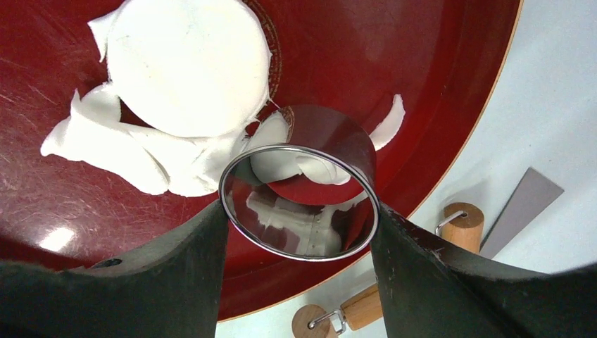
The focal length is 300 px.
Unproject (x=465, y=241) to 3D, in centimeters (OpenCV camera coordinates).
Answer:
(13.1, 5.7, 24.0)

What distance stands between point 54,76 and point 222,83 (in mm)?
64

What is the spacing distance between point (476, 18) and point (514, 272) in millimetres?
149

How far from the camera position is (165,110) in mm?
132

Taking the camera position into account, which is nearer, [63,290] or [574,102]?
[63,290]

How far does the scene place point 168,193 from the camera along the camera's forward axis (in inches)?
6.30

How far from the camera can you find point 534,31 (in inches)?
7.52

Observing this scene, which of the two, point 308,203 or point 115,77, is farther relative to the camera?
point 308,203

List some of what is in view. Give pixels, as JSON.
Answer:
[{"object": "metal ring cutter", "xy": [303, 150]}]

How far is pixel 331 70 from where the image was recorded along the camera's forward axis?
0.508 ft

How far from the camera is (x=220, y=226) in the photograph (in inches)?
4.80

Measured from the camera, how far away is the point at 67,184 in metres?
0.14

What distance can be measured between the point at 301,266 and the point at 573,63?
0.798 ft

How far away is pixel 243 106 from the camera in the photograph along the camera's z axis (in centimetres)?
14.4

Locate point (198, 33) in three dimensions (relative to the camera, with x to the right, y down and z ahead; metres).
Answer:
(-0.042, -0.056, 0.123)

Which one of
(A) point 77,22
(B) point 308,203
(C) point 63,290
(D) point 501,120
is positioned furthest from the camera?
(D) point 501,120

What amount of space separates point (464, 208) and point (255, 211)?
7.25 inches

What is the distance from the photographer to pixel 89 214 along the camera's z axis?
0.15m
